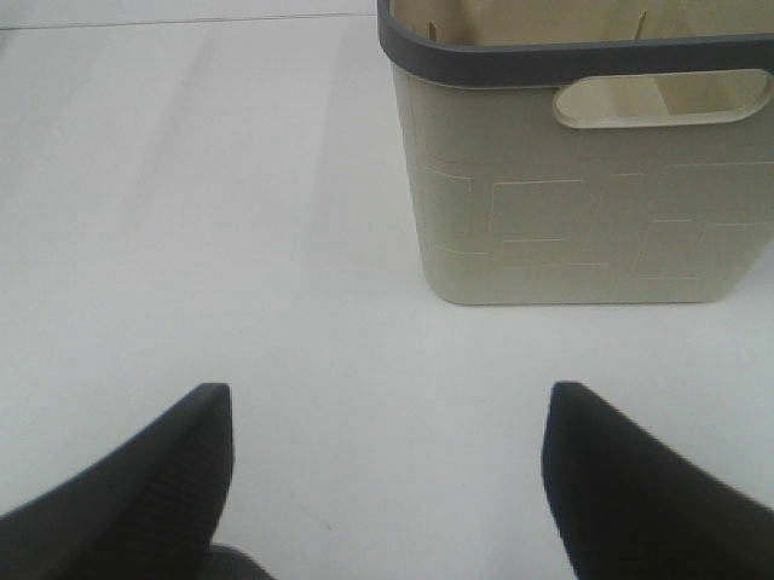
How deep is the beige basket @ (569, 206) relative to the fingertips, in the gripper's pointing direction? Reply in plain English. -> The fingertips would draw level with the beige basket @ (569, 206) after a forward move of 22.7 centimeters.
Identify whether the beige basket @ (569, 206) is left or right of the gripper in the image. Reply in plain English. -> To grasp the beige basket @ (569, 206), the jaws have to slide right.
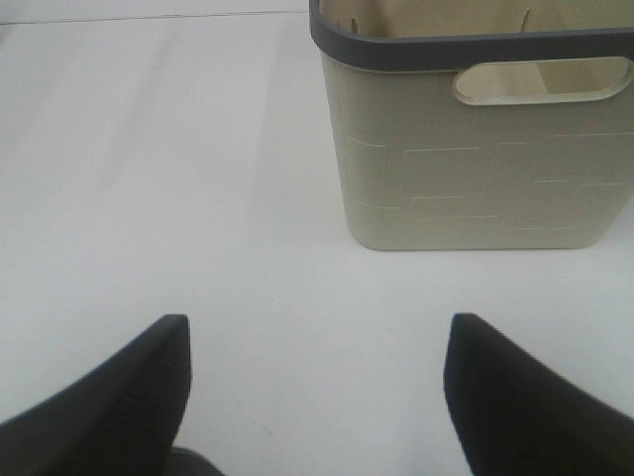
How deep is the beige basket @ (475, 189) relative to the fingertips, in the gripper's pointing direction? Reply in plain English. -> The fingertips would draw level with the beige basket @ (475, 189) after a forward move of 23.9 centimeters.
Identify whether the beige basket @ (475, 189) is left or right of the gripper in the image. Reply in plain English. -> To grasp the beige basket @ (475, 189), the jaws have to slide right.
